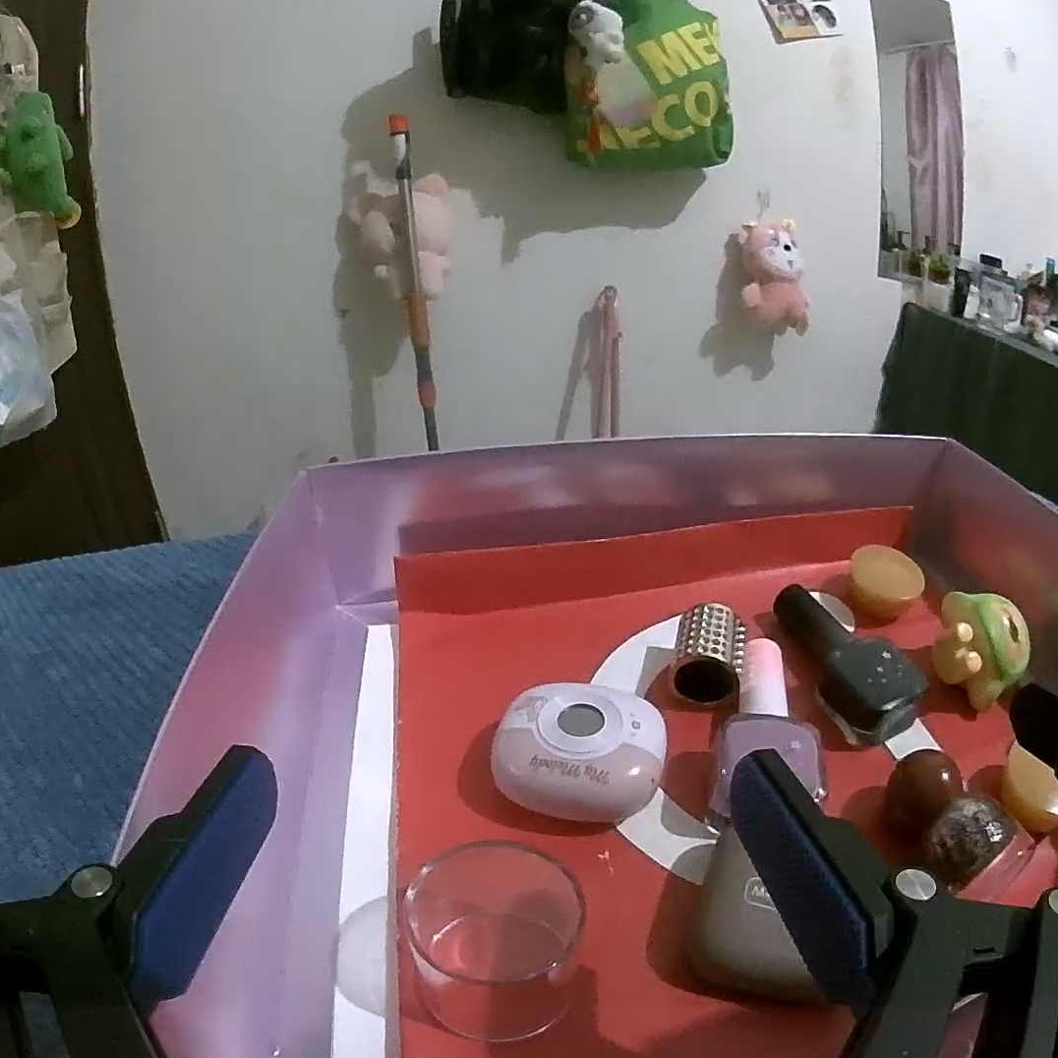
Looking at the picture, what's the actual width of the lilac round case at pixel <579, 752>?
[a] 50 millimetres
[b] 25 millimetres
a
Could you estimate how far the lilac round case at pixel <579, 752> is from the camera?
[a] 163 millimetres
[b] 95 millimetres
a
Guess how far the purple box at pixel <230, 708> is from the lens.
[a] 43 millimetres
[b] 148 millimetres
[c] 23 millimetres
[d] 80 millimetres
b
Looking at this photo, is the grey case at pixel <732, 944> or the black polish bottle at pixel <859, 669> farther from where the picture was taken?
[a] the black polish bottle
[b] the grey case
a
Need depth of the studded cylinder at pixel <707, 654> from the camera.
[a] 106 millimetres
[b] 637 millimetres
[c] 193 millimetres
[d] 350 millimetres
c
